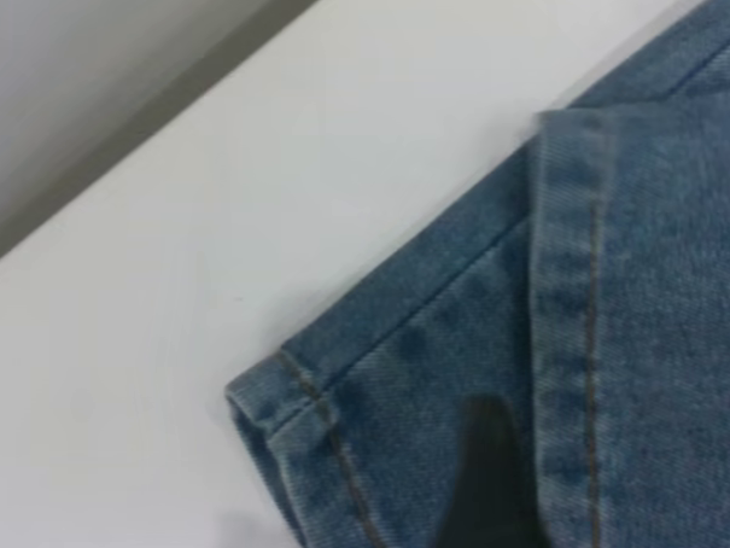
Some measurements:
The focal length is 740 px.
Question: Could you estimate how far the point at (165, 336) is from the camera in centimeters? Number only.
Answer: 21.8

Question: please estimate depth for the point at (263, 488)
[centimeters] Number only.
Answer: 20.4

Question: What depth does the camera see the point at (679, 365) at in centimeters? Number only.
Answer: 19.7

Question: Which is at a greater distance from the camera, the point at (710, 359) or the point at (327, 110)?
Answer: point at (327, 110)

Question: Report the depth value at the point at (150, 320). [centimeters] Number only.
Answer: 21.9

